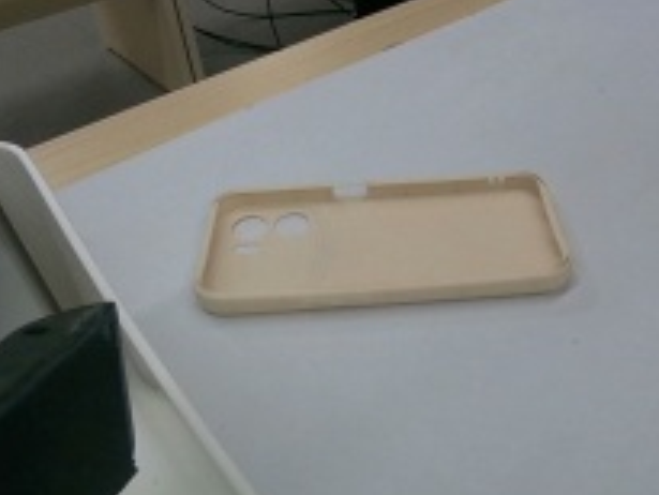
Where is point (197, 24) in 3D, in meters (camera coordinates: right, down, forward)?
(-0.400, -0.686, 2.228)

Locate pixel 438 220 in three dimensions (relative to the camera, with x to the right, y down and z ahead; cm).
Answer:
(5.4, -1.3, 34.3)

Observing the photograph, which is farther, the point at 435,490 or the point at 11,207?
the point at 11,207

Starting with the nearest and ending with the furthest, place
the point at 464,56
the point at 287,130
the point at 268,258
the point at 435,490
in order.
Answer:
1. the point at 435,490
2. the point at 268,258
3. the point at 287,130
4. the point at 464,56

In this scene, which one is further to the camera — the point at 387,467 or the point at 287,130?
the point at 287,130

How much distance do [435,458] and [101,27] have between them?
7.237ft

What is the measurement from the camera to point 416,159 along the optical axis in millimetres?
389

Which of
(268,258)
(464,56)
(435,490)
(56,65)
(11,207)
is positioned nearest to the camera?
(435,490)

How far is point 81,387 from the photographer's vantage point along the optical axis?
0.082 metres

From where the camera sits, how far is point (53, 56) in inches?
88.83

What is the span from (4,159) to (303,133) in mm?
200

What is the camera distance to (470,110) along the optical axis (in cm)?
42.6

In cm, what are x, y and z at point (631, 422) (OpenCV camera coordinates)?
(10.9, 6.3, 24.1)

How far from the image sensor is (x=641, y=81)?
1.427 feet

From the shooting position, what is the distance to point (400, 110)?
43.3 cm

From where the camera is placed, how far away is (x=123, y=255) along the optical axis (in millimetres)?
347

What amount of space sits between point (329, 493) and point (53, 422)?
17.1 cm

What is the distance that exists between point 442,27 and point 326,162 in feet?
0.638

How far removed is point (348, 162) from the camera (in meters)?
0.393

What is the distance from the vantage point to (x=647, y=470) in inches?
8.85

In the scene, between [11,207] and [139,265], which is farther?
[139,265]

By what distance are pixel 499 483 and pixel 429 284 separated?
0.312 ft

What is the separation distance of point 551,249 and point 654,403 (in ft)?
0.304
